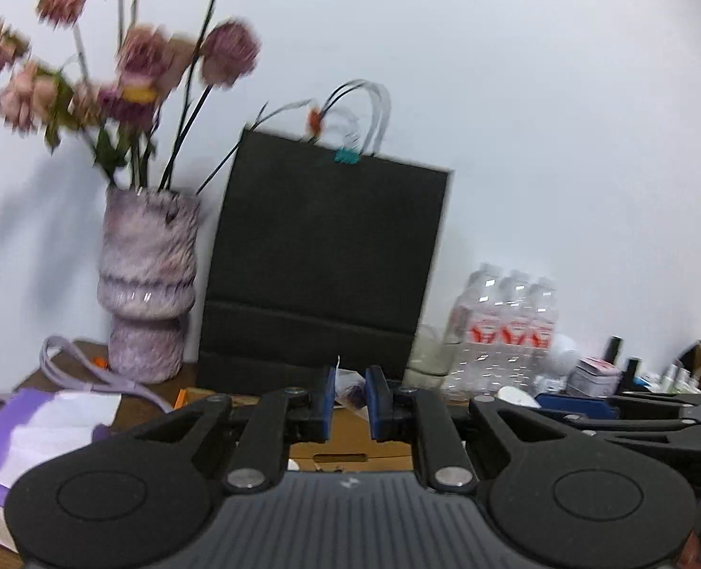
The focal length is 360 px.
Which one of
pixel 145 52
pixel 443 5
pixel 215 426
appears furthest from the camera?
pixel 443 5

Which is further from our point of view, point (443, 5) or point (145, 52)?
point (443, 5)

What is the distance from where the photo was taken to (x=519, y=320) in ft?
1.721

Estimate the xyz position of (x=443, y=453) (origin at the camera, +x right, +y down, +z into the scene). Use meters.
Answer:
(0.020, 0.035, 0.067)

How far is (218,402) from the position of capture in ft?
0.288

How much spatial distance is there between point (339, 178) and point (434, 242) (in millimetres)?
131

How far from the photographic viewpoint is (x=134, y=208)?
32.6 centimetres

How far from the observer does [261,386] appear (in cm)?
40.6

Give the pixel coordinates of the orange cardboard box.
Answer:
(353, 438)

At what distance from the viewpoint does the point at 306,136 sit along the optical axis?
16.38 inches

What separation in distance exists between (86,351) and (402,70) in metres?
0.633

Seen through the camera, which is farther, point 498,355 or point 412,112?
point 498,355

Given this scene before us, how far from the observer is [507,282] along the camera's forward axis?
549mm

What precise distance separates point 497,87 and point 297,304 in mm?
474

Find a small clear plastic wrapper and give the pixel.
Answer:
(349, 391)

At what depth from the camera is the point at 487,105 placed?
49.4cm

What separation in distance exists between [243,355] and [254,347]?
0.018 m

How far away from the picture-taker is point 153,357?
0.385m

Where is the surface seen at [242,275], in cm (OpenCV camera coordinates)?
(-12.0, -1.0, 38.2)

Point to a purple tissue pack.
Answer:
(45, 424)
